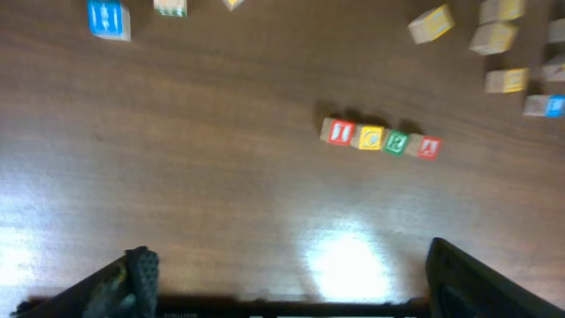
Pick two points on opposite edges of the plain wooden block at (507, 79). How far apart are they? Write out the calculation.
Actual size ≈ 3.1 cm
Edges: (507, 70), (507, 92)
Size in the image = 92 − 70 = 22 px
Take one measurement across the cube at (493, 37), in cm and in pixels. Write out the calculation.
Actual size ≈ 4.0 cm
Edges: (491, 23), (496, 53)
Size in the image = √((496 − 491)² + (53 − 23)²) = 30 px
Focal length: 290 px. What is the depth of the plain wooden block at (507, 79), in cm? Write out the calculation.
Depth = focal length × actual size / size in the image = 290 × 3.1 / 22 = 40.9 cm
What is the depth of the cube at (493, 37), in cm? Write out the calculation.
Depth = focal length × actual size / size in the image = 290 × 4.0 / 30 = 38.7 cm
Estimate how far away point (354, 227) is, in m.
0.446
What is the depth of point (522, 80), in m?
0.412
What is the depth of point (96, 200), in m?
0.356
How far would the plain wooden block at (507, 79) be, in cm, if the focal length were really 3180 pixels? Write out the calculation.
Depth = focal length × actual size / size in the image = 3180 × 3.1 / 22 = 448.1 cm
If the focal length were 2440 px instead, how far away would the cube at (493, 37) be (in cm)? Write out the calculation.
Depth = focal length × actual size / size in the image = 2440 × 4.0 / 30 = 325.3 cm
